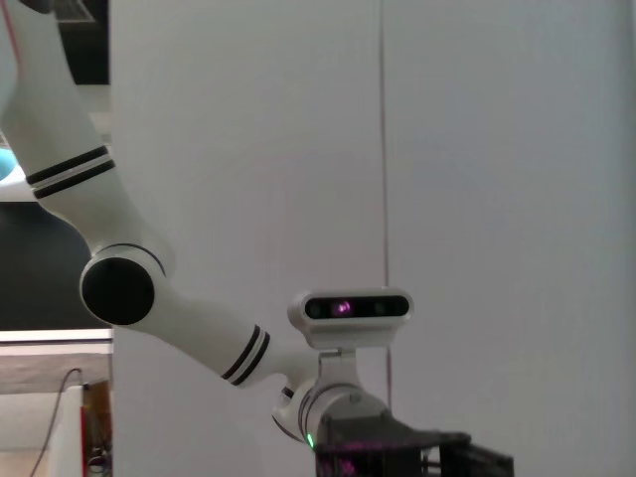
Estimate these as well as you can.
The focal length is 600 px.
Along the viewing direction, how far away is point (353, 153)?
32.3 inches.

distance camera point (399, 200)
32.5 inches.

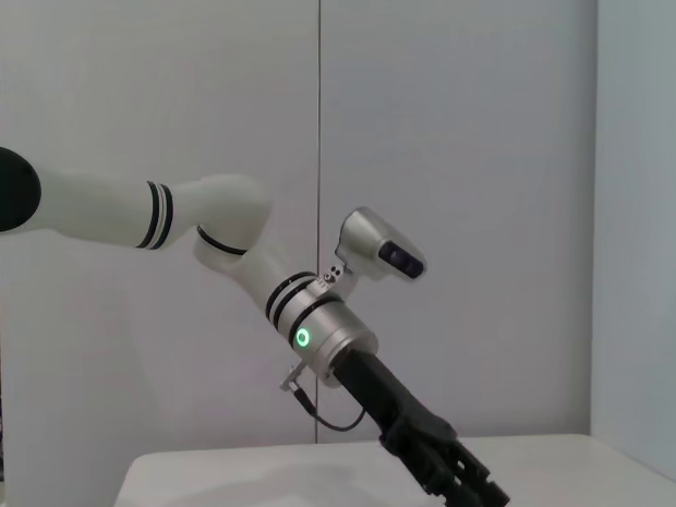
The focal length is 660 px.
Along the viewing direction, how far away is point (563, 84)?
33.8 inches.

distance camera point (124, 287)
30.6 inches.

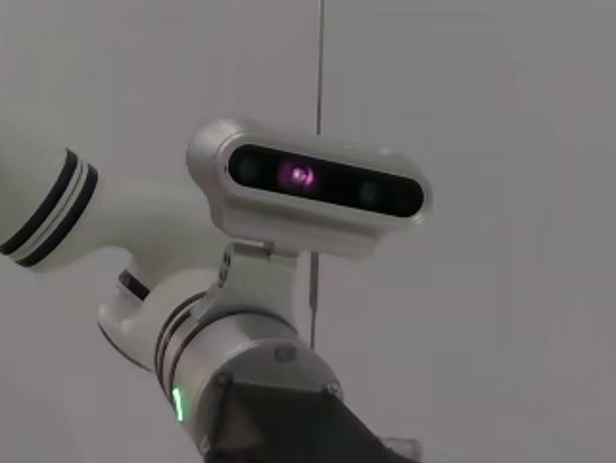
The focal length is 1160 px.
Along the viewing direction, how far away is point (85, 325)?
31.5 inches.

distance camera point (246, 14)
31.2 inches.

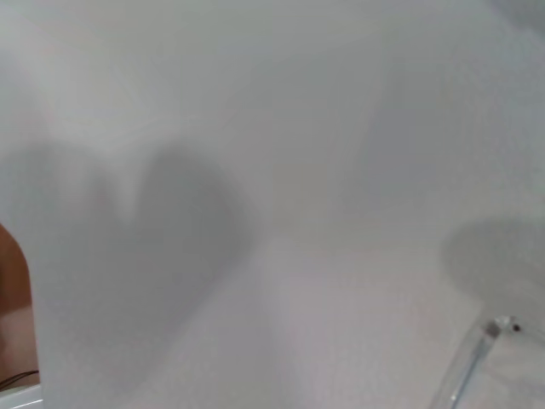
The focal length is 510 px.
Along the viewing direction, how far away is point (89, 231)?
10.6 inches.

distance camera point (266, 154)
10.3 inches.

